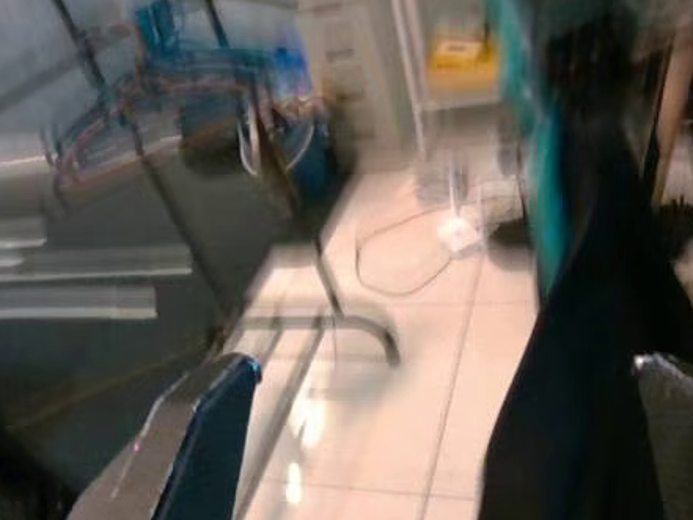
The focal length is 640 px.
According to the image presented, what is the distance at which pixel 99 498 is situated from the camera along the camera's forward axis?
78mm

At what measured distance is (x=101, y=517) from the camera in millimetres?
71

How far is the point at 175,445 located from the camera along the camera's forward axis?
3.05 inches

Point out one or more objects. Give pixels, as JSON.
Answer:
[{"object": "shirt", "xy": [591, 396]}]

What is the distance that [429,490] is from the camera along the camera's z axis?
108.3 cm

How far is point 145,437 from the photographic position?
0.274ft

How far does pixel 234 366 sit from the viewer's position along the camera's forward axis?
0.115 meters

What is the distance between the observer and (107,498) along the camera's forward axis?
0.244 ft
